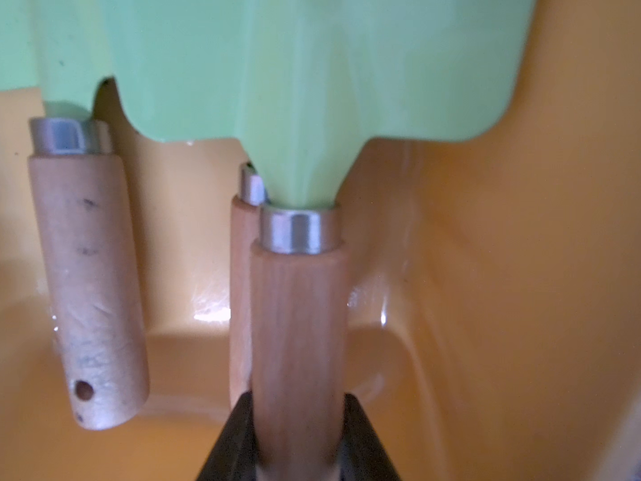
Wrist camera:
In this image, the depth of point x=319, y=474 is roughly 7.3cm.
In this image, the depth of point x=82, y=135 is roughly 7.4cm.
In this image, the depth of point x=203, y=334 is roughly 11.4cm.
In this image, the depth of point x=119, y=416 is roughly 9.4cm.
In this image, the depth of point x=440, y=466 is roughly 8.6cm.
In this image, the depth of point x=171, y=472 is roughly 11.0cm.
